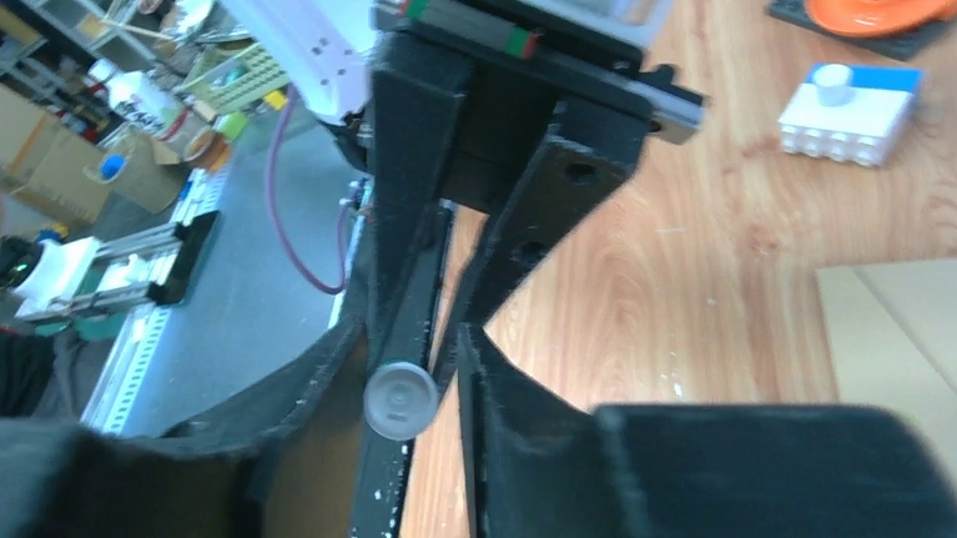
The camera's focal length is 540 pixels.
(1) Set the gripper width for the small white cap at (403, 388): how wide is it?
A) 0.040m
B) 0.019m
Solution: B) 0.019m
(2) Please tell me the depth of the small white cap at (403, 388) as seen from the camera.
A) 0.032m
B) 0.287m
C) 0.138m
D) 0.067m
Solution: C) 0.138m
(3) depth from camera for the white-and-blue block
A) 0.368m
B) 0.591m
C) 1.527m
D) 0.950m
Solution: A) 0.368m
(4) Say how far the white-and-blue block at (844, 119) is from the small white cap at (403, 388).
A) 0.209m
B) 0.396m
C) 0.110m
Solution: B) 0.396m
